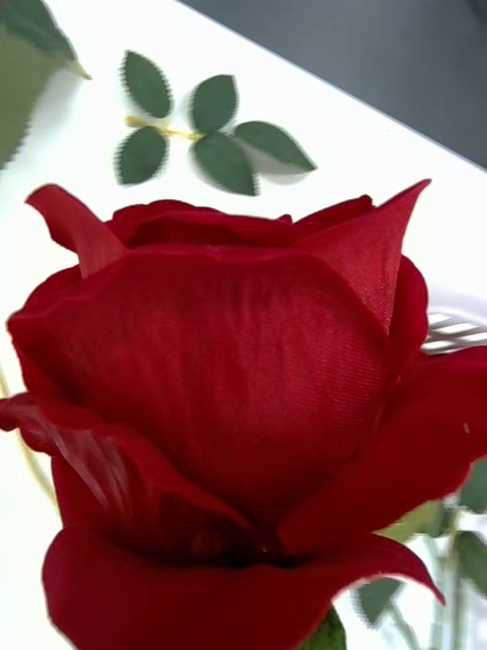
### What is the length of the big green leaf near (220, 158) at its widest or tallest, whichever is longer? A rough figure will do.
That's around 5 centimetres.

### Now find how far the big green leaf near (220, 158) is from the stem near (400, 622). A rough figure will do.
The distance is about 37 centimetres.

